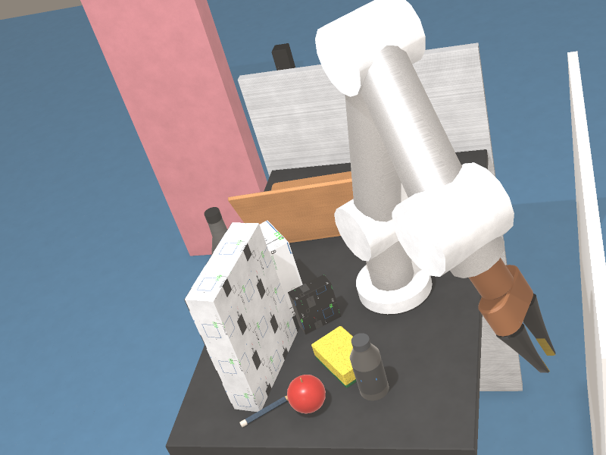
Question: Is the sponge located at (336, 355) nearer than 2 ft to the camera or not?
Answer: No

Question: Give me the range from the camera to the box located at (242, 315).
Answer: Approximately 4.4 ft

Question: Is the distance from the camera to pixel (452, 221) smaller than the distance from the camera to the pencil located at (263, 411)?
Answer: Yes

